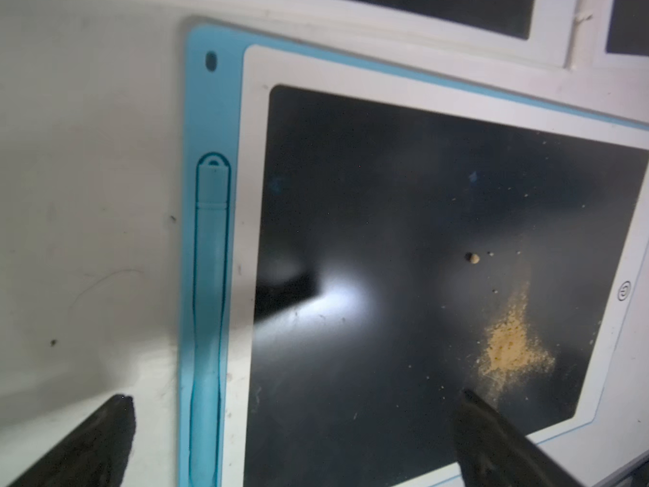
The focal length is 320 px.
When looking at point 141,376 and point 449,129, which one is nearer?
point 141,376

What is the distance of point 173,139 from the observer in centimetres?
9.1

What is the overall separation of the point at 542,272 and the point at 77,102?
8.72 inches

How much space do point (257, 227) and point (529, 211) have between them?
0.140 meters

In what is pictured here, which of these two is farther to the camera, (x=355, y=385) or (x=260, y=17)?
(x=355, y=385)

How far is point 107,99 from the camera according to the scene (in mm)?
80

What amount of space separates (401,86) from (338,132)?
0.099 feet

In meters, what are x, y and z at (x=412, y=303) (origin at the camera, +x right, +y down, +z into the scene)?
(0.038, 0.025, 0.151)

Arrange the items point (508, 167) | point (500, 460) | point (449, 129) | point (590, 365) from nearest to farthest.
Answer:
point (500, 460), point (449, 129), point (508, 167), point (590, 365)

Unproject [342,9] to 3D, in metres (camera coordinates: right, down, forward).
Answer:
(0.005, -0.071, 0.102)

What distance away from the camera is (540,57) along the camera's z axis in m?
0.149

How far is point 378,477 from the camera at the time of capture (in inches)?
6.79

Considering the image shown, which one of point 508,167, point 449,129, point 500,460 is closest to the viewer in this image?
point 500,460

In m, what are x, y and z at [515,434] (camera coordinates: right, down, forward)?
(0.043, 0.041, 0.082)

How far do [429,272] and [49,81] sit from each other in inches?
5.82

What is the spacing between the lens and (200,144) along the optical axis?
0.093m

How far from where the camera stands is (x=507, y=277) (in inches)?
7.05

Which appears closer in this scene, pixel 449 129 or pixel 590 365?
pixel 449 129

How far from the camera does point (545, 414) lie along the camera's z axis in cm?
23.5

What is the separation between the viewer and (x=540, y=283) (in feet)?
0.636

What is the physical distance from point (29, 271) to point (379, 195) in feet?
0.376

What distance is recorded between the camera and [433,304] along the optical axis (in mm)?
158

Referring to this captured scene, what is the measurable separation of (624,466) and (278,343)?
0.385m
